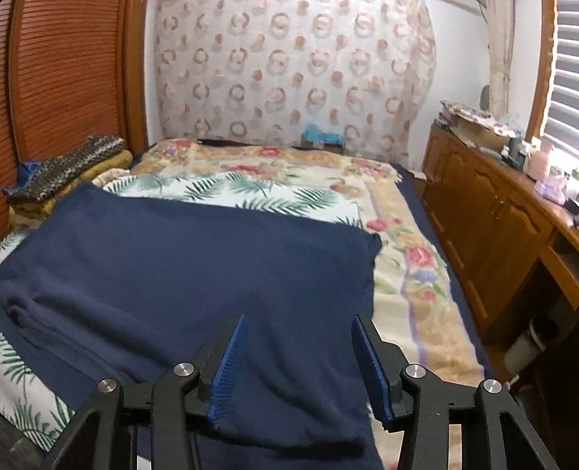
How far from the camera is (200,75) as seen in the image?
186.8 centimetres

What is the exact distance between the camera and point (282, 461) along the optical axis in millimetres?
133

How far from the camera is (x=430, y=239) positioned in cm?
89.2

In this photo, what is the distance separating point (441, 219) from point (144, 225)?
1.82 metres

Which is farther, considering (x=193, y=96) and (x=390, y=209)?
(x=193, y=96)

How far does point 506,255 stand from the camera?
3.045 feet

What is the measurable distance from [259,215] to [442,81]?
2161 mm

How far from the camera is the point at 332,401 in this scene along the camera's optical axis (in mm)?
162

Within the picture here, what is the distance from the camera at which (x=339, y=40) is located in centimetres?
162.4

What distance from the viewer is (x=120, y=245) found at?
0.31 metres

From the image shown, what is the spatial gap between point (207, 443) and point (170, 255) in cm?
22.4

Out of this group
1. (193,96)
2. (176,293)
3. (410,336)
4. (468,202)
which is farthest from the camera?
(193,96)

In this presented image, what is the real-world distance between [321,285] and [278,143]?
2.06 m

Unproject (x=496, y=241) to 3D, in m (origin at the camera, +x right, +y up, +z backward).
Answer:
(0.991, -0.018, -1.017)

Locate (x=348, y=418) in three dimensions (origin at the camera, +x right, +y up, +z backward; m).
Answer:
(0.040, -0.125, -0.151)

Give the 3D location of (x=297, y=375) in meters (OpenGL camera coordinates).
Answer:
(0.006, -0.104, -0.181)

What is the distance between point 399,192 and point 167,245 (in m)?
1.11

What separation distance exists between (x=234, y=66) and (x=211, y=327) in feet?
7.13

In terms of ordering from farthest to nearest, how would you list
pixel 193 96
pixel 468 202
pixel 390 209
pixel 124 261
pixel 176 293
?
pixel 193 96
pixel 468 202
pixel 390 209
pixel 124 261
pixel 176 293

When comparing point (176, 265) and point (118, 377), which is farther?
point (176, 265)

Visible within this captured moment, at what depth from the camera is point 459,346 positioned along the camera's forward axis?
49.7 cm

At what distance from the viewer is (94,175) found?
45.7cm

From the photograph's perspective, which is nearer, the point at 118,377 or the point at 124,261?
the point at 118,377
